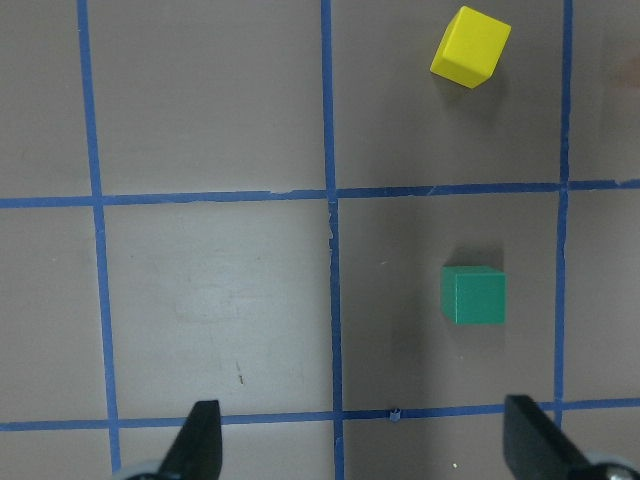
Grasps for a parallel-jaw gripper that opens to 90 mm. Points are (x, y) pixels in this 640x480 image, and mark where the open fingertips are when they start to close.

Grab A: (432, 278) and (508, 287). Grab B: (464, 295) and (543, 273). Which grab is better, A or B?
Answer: A

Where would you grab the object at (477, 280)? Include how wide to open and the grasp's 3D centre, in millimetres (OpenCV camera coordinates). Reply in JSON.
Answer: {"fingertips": [[430, 302], [509, 283]], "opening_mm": 82, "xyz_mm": [149, 52, 469]}

